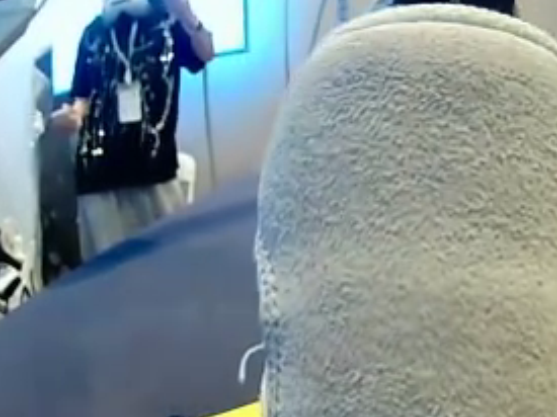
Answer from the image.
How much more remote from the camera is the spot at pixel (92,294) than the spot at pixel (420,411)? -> Roughly 29.0 cm farther from the camera.
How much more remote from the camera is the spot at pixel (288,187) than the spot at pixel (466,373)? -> Roughly 2.2 cm farther from the camera.
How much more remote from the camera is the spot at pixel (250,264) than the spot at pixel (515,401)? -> Roughly 30.6 cm farther from the camera.
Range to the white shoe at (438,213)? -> Looks like 6.5 cm.
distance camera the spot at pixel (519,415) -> 5.2 cm from the camera.
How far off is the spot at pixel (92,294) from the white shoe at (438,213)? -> approx 35.1 cm
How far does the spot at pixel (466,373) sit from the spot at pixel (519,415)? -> The distance is about 1.1 cm.
